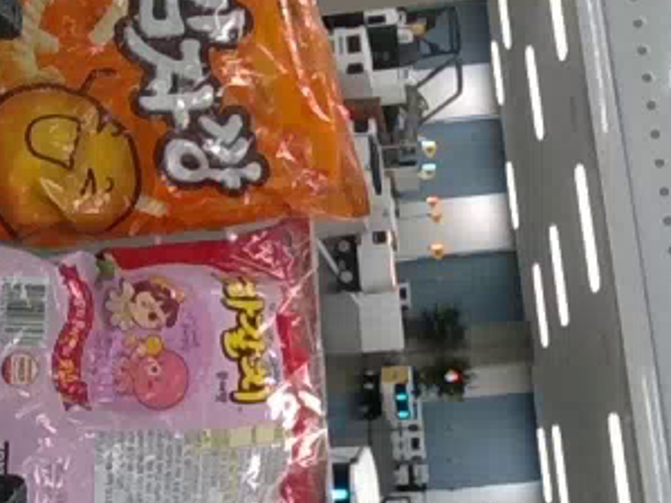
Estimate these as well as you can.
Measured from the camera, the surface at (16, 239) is 42.9 cm away.
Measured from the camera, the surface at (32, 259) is 38.7 cm away.
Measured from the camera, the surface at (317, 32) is 51.0 cm away.
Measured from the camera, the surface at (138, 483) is 39.2 cm away.
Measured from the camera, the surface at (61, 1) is 43.2 cm away.
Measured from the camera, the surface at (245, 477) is 41.8 cm away.
